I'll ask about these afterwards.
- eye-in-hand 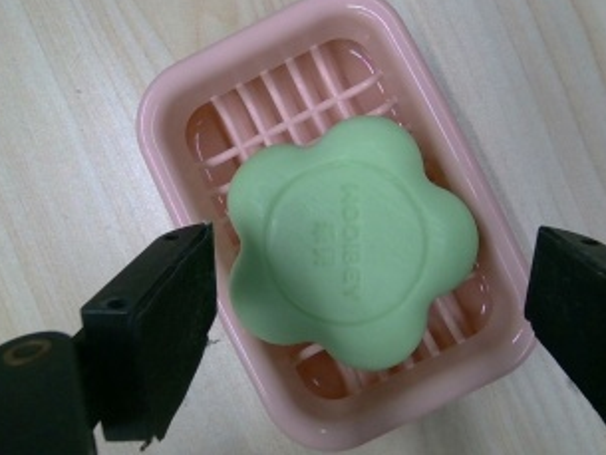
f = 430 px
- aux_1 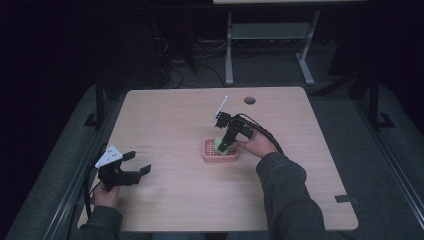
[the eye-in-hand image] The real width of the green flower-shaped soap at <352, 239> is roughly 59 millimeters.
